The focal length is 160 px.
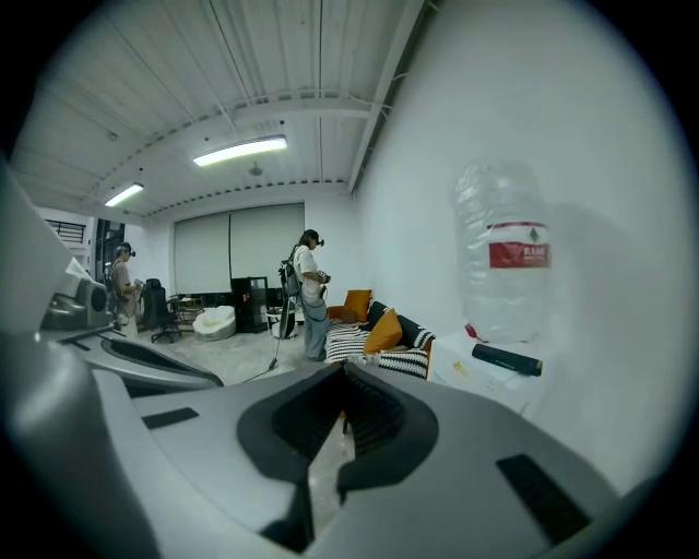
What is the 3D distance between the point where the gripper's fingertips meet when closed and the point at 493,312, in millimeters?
412

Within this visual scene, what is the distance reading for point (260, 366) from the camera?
174.6 centimetres

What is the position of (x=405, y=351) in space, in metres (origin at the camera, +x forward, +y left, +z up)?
(0.955, -0.381, -0.429)

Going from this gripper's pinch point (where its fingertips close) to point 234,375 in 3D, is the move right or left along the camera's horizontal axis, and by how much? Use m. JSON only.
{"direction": "left", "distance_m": 1.224}

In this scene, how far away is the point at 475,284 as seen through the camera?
0.35 m

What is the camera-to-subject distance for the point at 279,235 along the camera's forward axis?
10.476 feet

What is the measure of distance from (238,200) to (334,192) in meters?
2.04

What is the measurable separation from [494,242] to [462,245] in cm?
10.3

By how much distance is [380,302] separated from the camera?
80.23 inches

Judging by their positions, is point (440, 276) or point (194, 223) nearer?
point (440, 276)

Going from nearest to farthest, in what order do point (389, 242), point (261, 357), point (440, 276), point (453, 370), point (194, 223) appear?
point (453, 370) < point (440, 276) < point (389, 242) < point (261, 357) < point (194, 223)

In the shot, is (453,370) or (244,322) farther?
(244,322)

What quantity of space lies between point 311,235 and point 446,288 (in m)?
1.50

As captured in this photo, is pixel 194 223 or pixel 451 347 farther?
pixel 194 223

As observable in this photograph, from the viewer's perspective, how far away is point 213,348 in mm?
2076

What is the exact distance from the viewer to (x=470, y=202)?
33.8cm

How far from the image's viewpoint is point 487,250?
30.6cm

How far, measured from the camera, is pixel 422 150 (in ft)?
2.97

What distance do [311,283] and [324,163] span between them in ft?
7.12

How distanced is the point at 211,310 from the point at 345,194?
140.04 inches

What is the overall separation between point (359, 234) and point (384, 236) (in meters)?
1.26

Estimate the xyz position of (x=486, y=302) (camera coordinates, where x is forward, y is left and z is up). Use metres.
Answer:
(0.323, -0.338, -0.049)

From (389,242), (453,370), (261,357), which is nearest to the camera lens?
(453,370)

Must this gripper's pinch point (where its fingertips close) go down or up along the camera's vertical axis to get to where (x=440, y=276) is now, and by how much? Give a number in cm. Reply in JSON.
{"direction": "up", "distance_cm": 8.6}

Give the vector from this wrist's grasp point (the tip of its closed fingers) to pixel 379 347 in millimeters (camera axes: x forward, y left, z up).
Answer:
(929, -237, -377)

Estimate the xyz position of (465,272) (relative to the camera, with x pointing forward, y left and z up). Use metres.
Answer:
(0.389, -0.327, 0.027)

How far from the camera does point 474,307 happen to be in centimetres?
35.9
